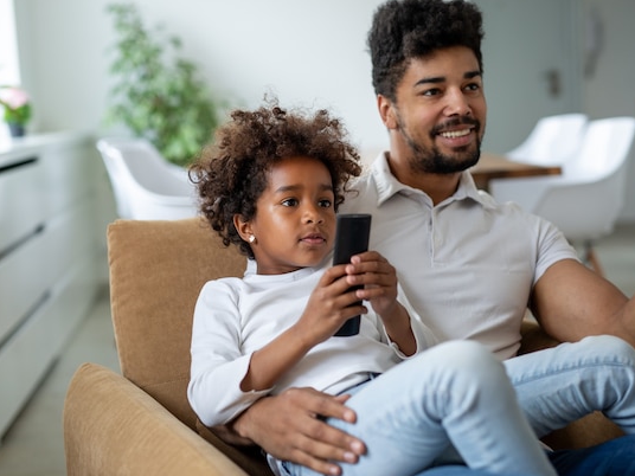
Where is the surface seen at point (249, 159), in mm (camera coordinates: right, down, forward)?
(-120, -139, 1647)

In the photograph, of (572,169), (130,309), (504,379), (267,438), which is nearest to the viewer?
(504,379)

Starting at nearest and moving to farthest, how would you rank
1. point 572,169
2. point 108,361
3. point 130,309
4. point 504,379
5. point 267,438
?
1. point 504,379
2. point 267,438
3. point 130,309
4. point 108,361
5. point 572,169

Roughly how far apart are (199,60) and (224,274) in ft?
13.2

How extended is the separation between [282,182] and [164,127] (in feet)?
12.6

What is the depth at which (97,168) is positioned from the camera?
559cm

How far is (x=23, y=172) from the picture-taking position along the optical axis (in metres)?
3.58

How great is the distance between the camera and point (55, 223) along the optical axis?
4.33 meters

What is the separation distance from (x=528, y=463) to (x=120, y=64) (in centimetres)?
452

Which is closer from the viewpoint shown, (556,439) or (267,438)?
(267,438)

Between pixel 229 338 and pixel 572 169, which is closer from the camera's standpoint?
pixel 229 338

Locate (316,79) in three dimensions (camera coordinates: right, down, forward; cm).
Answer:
(0, -93, 549)

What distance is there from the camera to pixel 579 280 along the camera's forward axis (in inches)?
68.1

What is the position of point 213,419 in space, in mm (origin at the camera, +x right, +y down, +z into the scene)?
(-161, 283, 1447)

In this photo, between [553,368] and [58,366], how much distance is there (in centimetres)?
295

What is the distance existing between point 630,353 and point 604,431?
306 mm

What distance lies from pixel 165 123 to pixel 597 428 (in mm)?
4043

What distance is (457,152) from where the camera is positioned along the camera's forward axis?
181 cm

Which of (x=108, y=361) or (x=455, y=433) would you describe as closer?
(x=455, y=433)

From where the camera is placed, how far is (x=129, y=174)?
11.8 ft

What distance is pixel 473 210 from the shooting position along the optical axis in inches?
73.0

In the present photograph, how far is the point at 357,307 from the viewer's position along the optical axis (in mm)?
1348

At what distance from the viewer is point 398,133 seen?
1.89m
